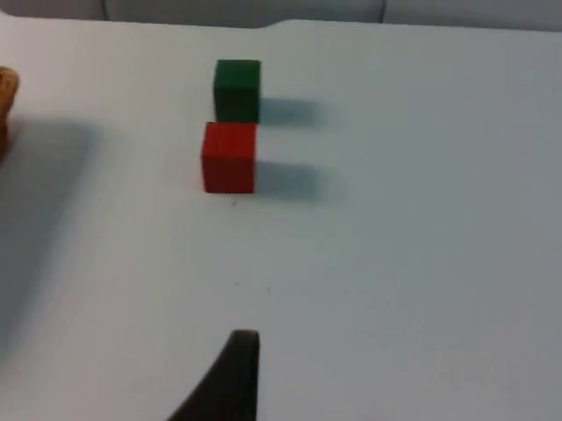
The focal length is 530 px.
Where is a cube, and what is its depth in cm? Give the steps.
Location: (237, 85)
Opposite edges: (213, 91), (259, 91)
Apparent size = 259 - 213 = 46 px
Real size ≈ 4.8 cm
Distance from the camera = focal length · real size / apparent size = 530 · 4.8 / 46 = 55.3 cm
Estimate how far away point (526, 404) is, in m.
0.39
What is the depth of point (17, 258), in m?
0.47
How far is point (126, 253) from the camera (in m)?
0.48
